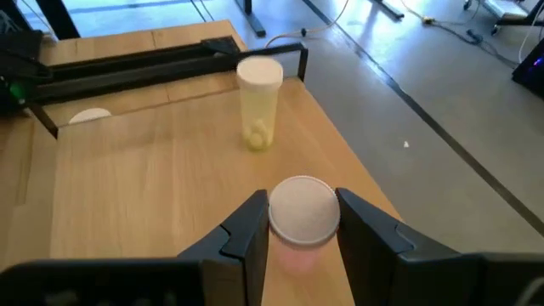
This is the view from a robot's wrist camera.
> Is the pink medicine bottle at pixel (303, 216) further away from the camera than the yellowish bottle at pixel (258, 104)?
no
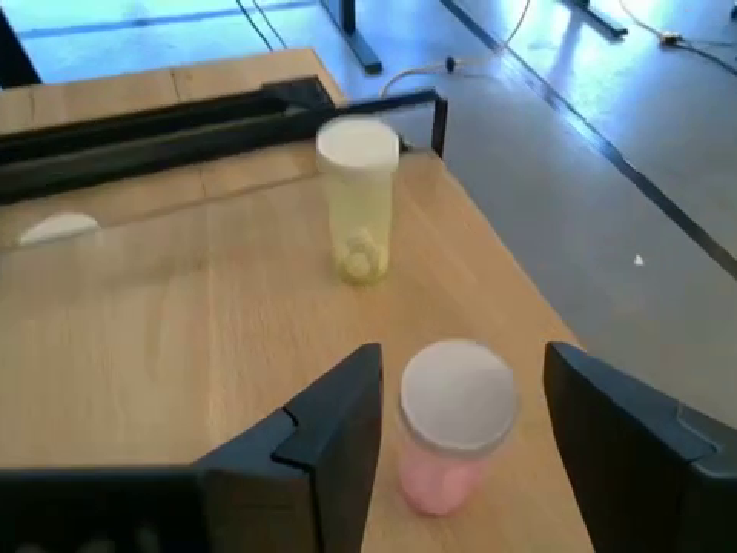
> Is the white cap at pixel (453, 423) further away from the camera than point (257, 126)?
no
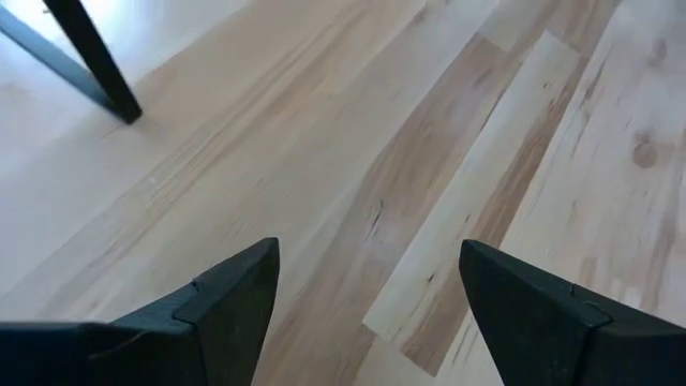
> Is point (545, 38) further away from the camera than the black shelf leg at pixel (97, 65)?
yes
